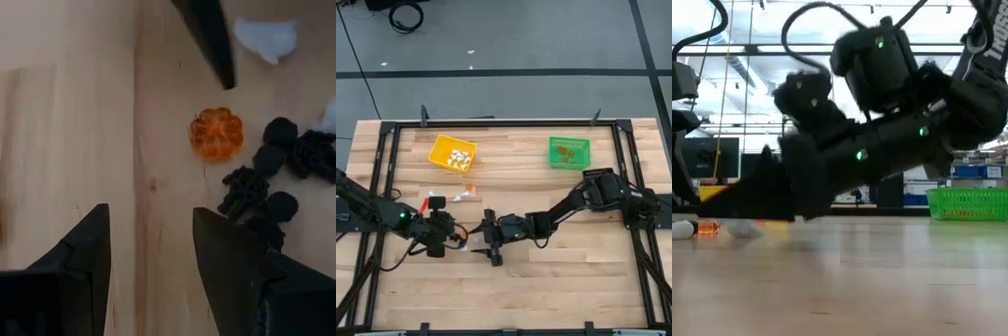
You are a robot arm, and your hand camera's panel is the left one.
From the wrist cam's viewpoint, getting the tool on the loose Halloween decoration located at <275, 167> means going up.
The lateral move that lines the hand up with the loose Halloween decoration located at <275, 167> is 1.7 inches right.
In the gripper's forward direction, the gap from the tips to the loose Halloween decoration located at <275, 167> measures 0.7 inches.
